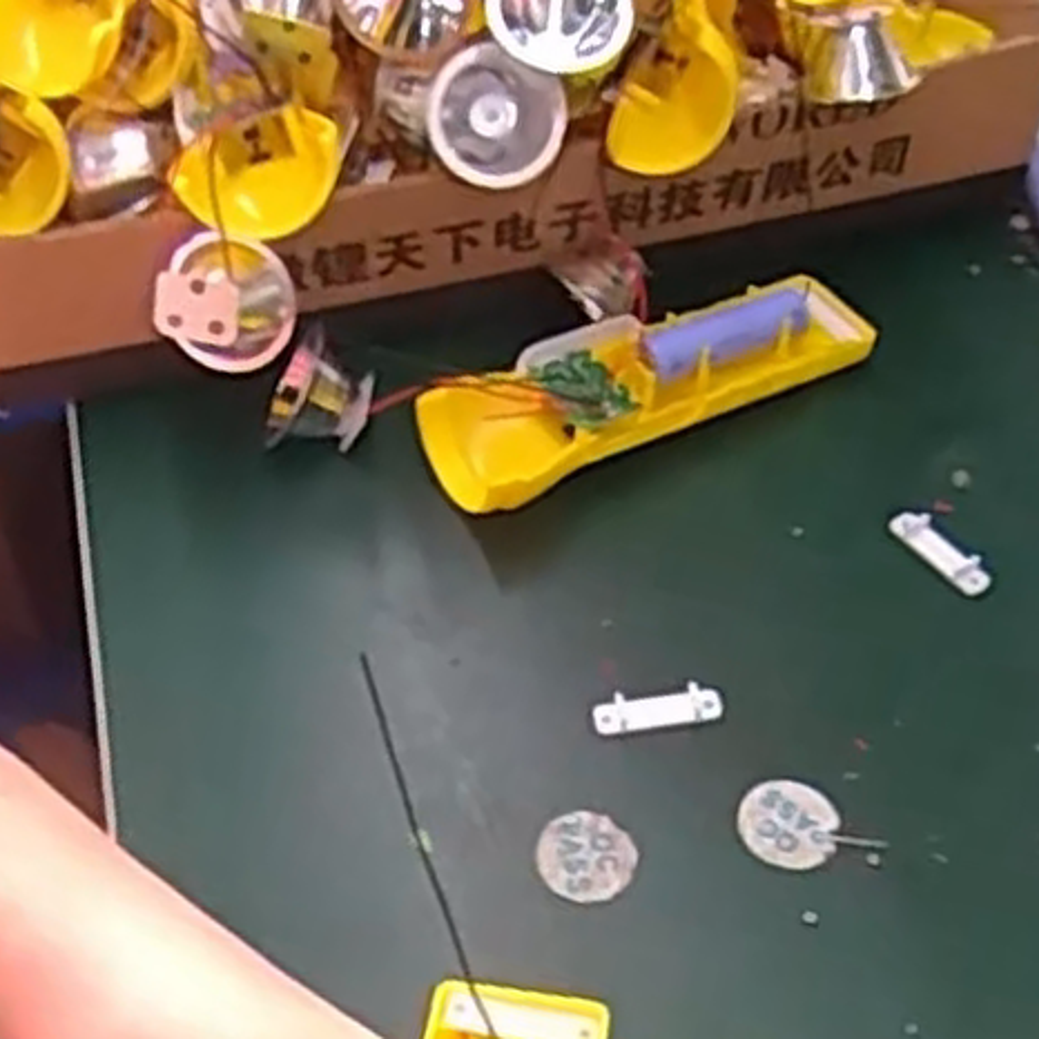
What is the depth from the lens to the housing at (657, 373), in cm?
51.6
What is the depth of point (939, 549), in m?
0.477
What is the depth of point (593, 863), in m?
0.401
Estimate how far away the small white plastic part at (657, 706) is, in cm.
43.5
